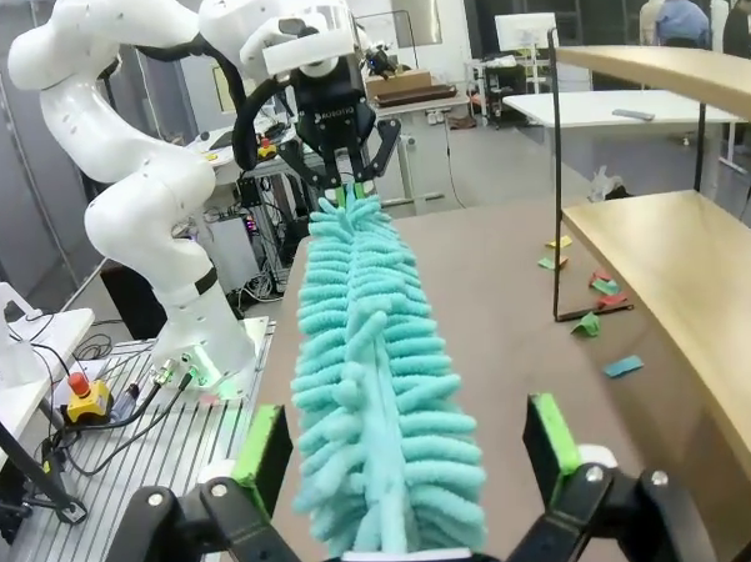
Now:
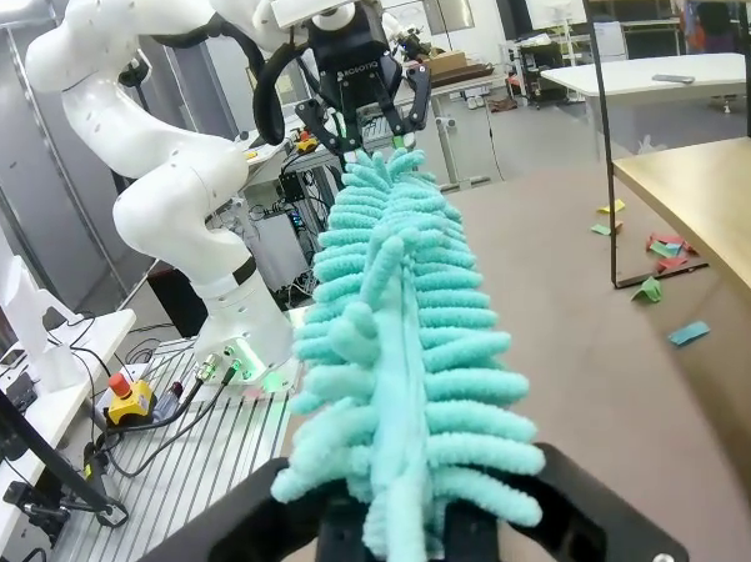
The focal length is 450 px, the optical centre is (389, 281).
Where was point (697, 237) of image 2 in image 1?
[635, 293]
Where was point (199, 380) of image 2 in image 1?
[157, 384]
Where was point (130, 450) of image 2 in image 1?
[88, 448]
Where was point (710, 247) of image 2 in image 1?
[646, 304]
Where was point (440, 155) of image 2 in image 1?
[397, 171]
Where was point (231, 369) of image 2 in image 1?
[188, 374]
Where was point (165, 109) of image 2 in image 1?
[129, 101]
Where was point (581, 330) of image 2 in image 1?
[523, 359]
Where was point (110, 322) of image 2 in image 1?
[69, 320]
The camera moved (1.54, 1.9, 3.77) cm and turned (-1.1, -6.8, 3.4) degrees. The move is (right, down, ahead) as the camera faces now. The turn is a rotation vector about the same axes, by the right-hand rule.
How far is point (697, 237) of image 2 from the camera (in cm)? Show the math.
In image 1: (635, 293)
Lens distortion: too large to triangulate
Estimated depth ≈ 27.0 cm
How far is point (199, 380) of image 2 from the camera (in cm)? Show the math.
In image 1: (157, 384)
Lens distortion: too large to triangulate
Estimated depth ≈ 71.4 cm
